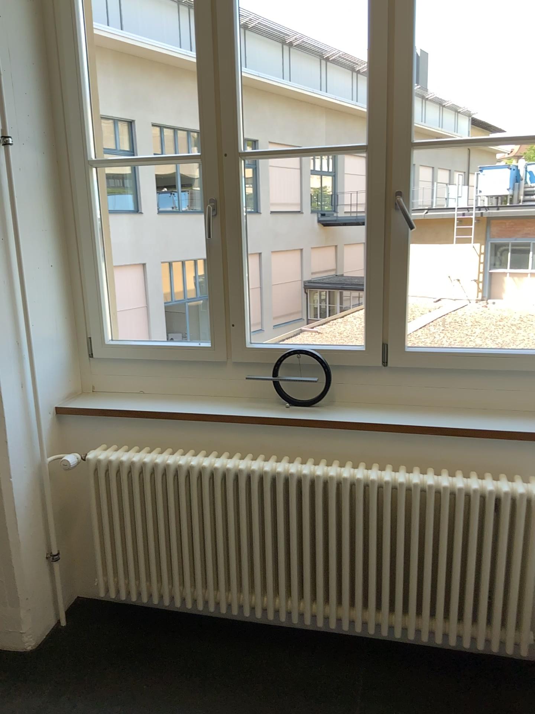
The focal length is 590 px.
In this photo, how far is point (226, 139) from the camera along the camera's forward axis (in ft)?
7.05

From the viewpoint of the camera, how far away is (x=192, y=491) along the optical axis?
85.0 inches

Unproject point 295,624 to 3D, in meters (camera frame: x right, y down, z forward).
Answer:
(0.11, 1.07, 2.30)

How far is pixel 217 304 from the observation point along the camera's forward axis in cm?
229

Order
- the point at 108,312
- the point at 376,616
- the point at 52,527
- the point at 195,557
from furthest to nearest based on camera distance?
the point at 108,312, the point at 52,527, the point at 195,557, the point at 376,616

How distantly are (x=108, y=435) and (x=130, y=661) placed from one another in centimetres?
84

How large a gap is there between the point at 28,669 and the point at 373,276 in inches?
75.2

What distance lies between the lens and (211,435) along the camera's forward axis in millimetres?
2262

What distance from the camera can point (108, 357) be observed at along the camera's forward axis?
250 centimetres

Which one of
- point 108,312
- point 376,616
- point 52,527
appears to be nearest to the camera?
point 376,616

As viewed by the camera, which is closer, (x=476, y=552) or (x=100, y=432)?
(x=476, y=552)

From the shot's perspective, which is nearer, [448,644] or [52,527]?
[448,644]

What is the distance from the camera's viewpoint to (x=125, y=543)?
89.7 inches

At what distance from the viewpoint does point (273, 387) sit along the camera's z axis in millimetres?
2377

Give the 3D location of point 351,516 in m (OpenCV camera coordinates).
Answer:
(0.30, 0.59, 2.09)

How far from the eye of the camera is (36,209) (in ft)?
7.14

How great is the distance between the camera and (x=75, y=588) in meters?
2.41

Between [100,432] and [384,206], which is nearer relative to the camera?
[384,206]

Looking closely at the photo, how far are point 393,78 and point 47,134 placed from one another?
4.31 feet

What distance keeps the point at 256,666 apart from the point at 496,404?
4.23 feet

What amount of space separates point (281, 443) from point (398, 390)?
1.61ft

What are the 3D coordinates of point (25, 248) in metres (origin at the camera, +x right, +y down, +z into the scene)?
(-0.85, -0.36, 2.09)

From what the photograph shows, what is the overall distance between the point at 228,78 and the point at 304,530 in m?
1.63
